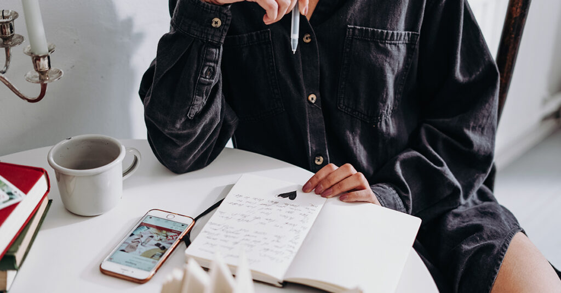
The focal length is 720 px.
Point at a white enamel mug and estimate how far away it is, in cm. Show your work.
Location: (91, 173)
Edges: (63, 203), (119, 141)
Apparent size = sqrt((119 - 63)^2 + (203 - 141)^2) = 84 px
Actual size ≈ 10.8 cm
Distance from the camera = focal length * actual size / apparent size = 720 * 10.8 / 84 = 92.6 cm
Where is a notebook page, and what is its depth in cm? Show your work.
Location: (259, 225)
Edges: (186, 253), (324, 199)
Apparent size = sqrt((324 - 186)^2 + (253 - 199)^2) = 148 px
Actual size ≈ 18.7 cm
Distance from the camera = focal length * actual size / apparent size = 720 * 18.7 / 148 = 91.0 cm
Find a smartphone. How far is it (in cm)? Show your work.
Location: (146, 246)
Edges: (112, 275), (187, 216)
Apparent size = sqrt((187 - 112)^2 + (275 - 216)^2) = 95 px
Actual size ≈ 11.8 cm
Distance from the camera = focal length * actual size / apparent size = 720 * 11.8 / 95 = 89.4 cm
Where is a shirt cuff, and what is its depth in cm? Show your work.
Location: (388, 197)
Edges: (372, 185), (406, 212)
Apparent size = sqrt((406 - 372)^2 + (212 - 185)^2) = 43 px
Actual size ≈ 6.7 cm
Distance from the camera = focal length * actual size / apparent size = 720 * 6.7 / 43 = 112.2 cm
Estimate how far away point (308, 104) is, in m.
1.135
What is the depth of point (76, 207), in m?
0.921
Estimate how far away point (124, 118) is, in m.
1.288
